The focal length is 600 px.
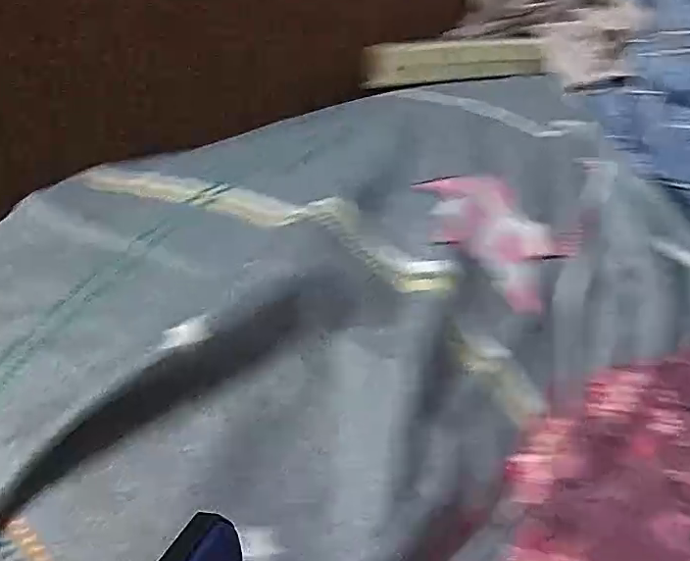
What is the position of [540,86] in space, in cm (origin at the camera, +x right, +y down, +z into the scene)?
(11.8, -12.5, 36.2)

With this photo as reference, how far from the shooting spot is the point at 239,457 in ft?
0.528

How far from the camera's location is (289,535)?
149mm

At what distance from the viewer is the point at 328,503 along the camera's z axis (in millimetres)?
156

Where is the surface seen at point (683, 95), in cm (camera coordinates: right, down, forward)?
(18.4, -11.0, 29.8)

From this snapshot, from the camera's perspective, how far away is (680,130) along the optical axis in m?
0.298

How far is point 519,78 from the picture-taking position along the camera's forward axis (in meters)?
0.373

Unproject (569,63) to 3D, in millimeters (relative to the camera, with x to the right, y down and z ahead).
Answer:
(135, -141, 354)

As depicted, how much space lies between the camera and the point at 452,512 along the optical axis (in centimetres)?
16.7

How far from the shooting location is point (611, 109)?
0.331 metres

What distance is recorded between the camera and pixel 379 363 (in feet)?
0.605

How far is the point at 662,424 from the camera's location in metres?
0.198
